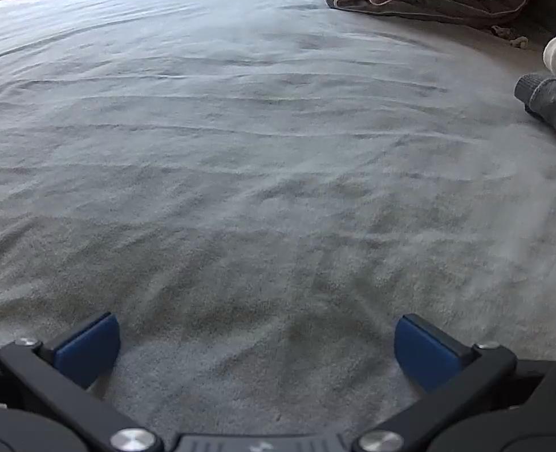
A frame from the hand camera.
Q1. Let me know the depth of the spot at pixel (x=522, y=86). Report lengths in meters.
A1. Around 0.343 meters.

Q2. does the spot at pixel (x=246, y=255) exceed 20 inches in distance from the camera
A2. Nope.

